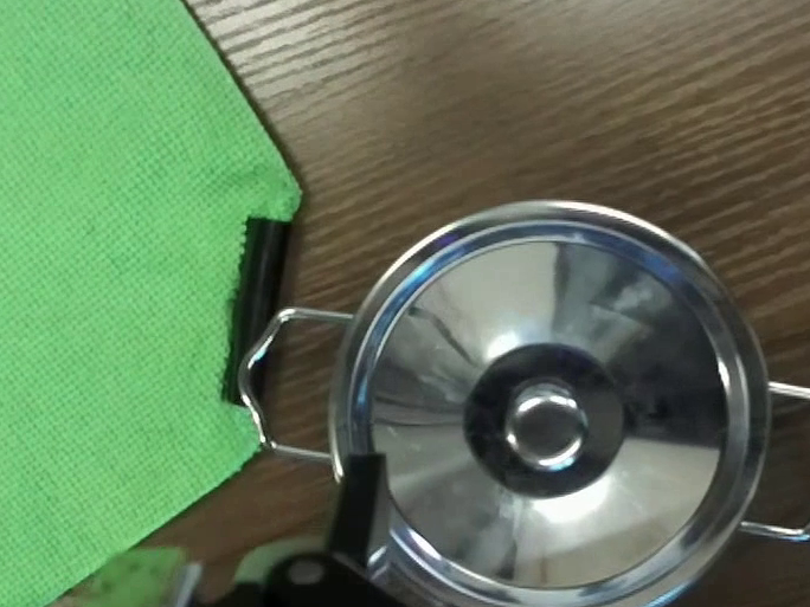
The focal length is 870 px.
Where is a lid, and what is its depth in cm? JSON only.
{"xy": [552, 383], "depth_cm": 21.5}
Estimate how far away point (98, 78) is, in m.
0.228
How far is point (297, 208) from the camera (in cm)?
23.0
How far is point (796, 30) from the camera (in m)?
0.214
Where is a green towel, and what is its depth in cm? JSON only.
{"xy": [4, 165], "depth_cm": 23.3}
